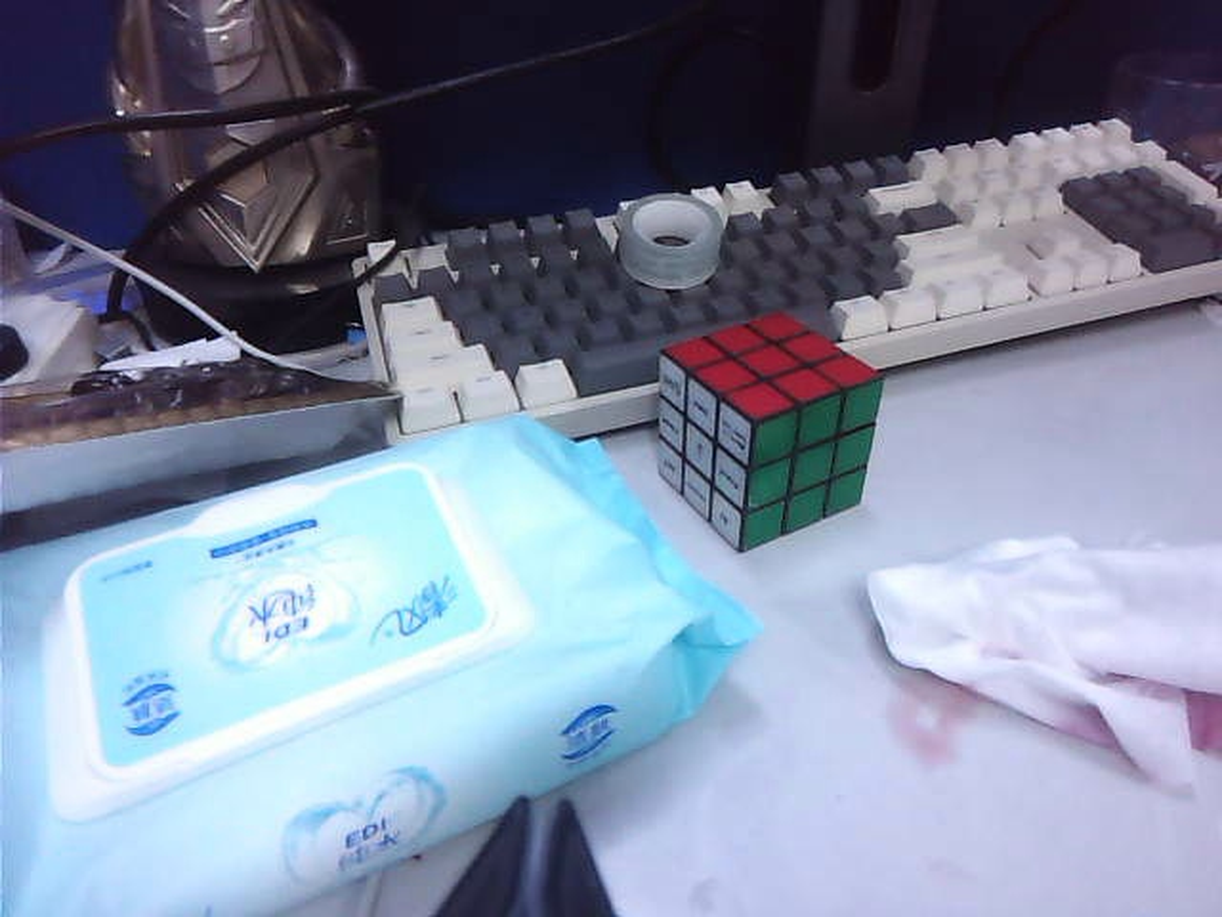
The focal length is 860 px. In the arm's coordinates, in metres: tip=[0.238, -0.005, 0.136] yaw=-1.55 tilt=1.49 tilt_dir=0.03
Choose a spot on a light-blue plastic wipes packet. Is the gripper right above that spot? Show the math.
Light-blue plastic wipes packet: pixel (327, 660)
Where the gripper would land: below the picture
Offset right in the picture ~ -0.066 m
Offset up in the picture ~ 0.085 m
Picture right, in the arm's axes = (cos(yaw), sin(yaw)) = (cos(-1.55), sin(-1.55)) = (0.021, -1.000)
Picture up, in the arm's axes = (-sin(yaw), cos(yaw)) = (1.000, 0.021)
Move = offset right * picture right + offset up * picture up = -0.066 * (0.021, -1.000) + 0.085 * (1.000, 0.021) = (0.084, 0.068) m
Goal = tip + move = (0.238, -0.005) + (0.084, 0.068) = (0.322, 0.063) m
Distance to move = sqrt(0.084**2 + 0.068**2) = 0.108 m
Lined up (within 0.02 m)? 0.108 >= 0.02, so no
